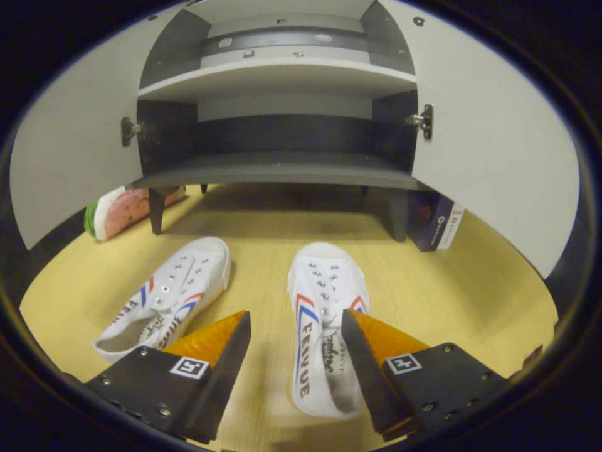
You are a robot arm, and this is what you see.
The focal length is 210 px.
**Could you estimate how far pixel (x=446, y=170) is from the camera? Round it.**
Its depth is about 0.18m.

**Which of pixel (x=218, y=176) or pixel (x=228, y=162) is the shorter distance from the camera?**
Pixel (x=218, y=176) is closest.

**In this photo, does pixel (x=330, y=133) lie less than 0.3m from the point the shot was taken from? (Y/N)**
N

**Can you tell how far pixel (x=299, y=135) is from the camera? Round it.**
It's about 0.45m away.

**From the camera's point of view, is pixel (x=192, y=363) or pixel (x=348, y=106) farther away?**
Pixel (x=348, y=106), I'd say.

